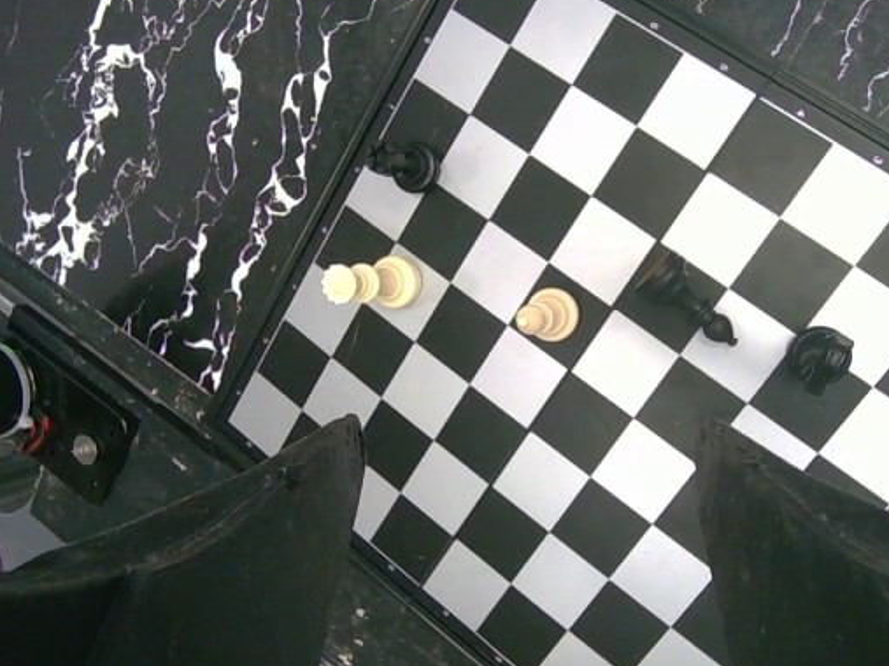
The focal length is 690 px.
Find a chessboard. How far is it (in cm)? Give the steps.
Location: (604, 141)
Edges: (465, 639), (798, 97)
Apparent size = sqrt((798 - 465)^2 + (639 - 97)^2) = 636 px
Physical size: about 30.0 cm
Distance = focal length * physical size / apparent size = 690 * 30.0 / 636 = 32.5 cm
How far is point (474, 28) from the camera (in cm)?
31.8
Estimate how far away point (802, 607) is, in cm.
8.9
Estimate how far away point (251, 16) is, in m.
0.377
